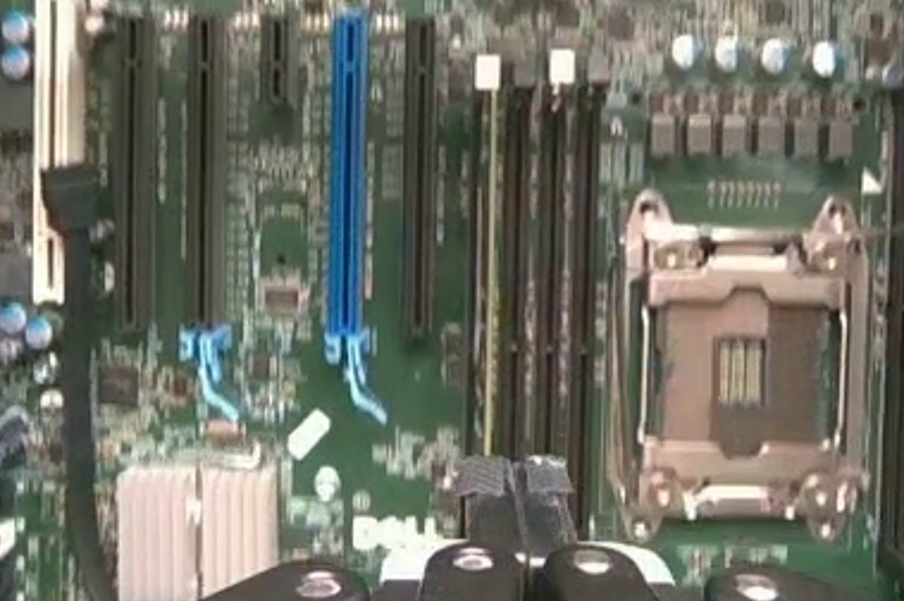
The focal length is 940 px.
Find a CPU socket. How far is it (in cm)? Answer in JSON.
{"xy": [747, 320], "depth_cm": 27.7}
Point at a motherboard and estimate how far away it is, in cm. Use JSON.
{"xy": [492, 165], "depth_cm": 27.4}
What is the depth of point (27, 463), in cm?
27.6
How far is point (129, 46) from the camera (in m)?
0.27
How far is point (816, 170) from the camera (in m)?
0.28
